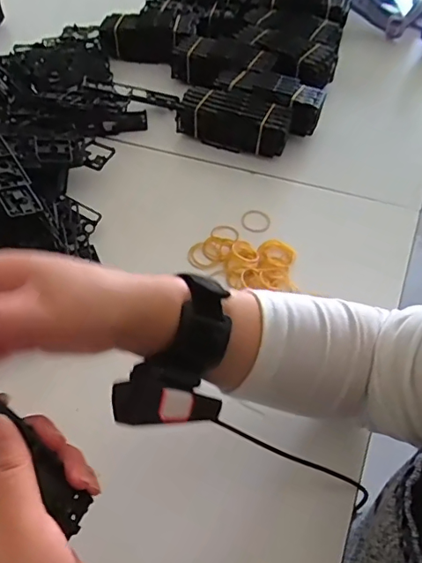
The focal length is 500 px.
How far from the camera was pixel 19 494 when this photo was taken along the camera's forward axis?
0.677ft

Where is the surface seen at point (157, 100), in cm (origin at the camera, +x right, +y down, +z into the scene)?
(-7.3, -22.2, 66.4)

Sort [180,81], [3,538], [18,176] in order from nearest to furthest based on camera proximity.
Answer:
1. [3,538]
2. [18,176]
3. [180,81]

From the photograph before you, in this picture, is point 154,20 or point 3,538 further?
point 154,20

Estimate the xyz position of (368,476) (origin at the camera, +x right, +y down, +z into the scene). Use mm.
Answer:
(174, 220, 555)

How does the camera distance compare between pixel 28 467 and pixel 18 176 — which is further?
pixel 18 176

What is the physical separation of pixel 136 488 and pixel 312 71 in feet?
1.717

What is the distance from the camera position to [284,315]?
0.330m

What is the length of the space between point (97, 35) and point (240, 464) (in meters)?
0.622

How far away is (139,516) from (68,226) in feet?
0.957

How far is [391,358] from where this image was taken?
1.070ft

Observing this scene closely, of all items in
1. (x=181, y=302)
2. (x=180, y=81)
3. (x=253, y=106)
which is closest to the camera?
(x=181, y=302)

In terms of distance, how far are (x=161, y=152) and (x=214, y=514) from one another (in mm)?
418

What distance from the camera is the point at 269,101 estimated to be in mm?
608

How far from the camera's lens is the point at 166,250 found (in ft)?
1.956

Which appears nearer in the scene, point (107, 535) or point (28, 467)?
point (28, 467)

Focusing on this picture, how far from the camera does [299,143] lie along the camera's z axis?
2.097 feet

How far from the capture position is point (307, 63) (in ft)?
2.174

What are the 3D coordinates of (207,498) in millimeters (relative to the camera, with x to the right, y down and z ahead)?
(-3, 180, 394)

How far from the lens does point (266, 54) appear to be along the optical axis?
67.1 centimetres

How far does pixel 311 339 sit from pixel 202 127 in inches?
14.29

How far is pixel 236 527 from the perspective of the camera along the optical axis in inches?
15.22

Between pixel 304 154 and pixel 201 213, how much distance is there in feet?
0.457
